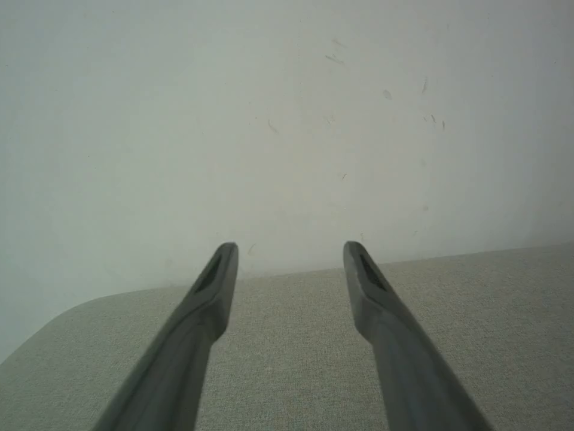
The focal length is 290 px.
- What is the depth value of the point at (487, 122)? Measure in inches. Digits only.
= 19.3
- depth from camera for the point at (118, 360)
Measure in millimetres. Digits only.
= 350
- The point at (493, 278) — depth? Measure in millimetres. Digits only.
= 336
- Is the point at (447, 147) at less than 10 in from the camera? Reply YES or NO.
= NO
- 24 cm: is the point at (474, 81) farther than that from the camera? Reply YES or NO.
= YES
